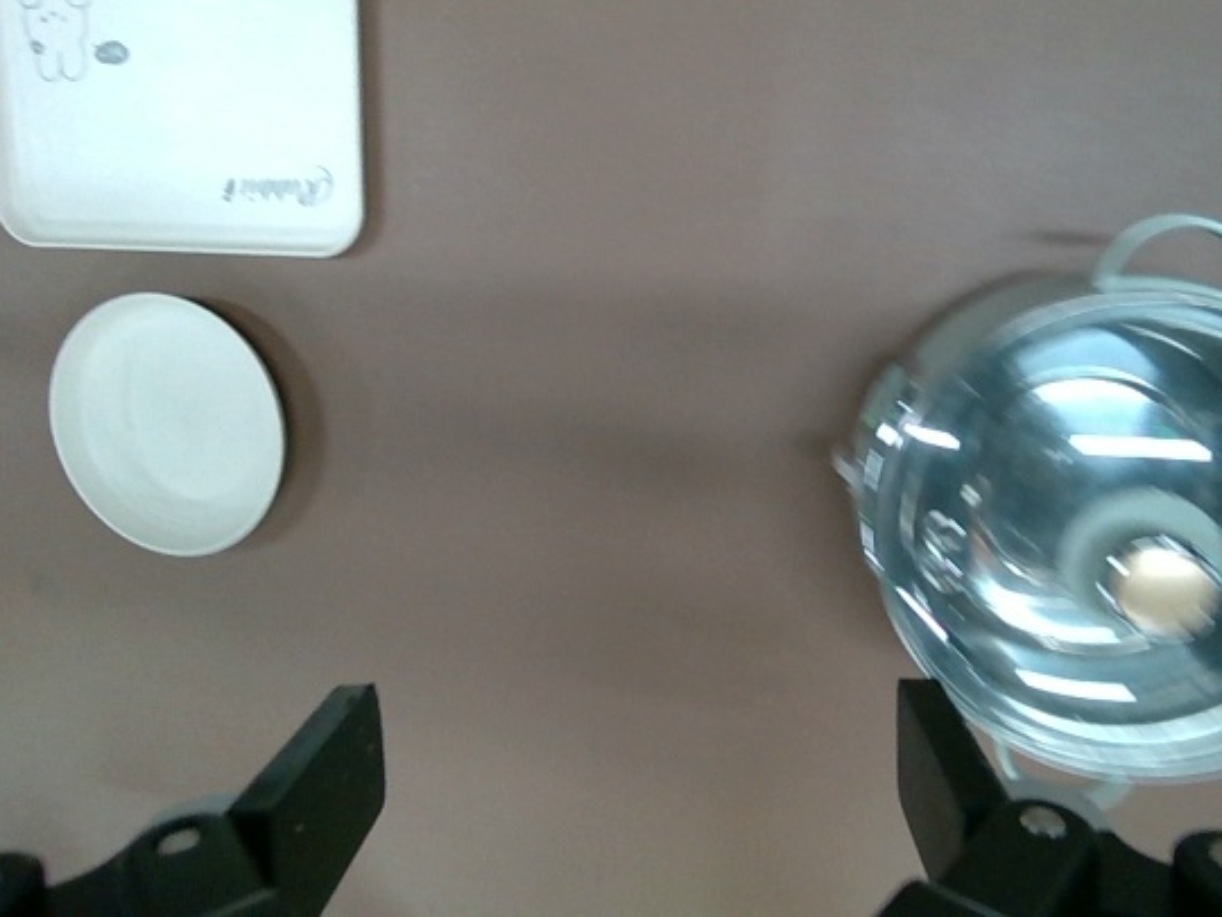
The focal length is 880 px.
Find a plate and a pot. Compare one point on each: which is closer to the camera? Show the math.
Plate: pixel (166, 424), depth ~ 67.7 cm
Pot: pixel (1100, 533), depth ~ 38.4 cm
Comparison: 38.4 < 67.7
Closer: pot
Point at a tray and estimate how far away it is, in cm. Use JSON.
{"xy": [170, 84], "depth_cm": 62.5}
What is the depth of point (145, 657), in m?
0.725
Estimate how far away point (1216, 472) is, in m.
0.477
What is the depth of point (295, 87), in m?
0.606
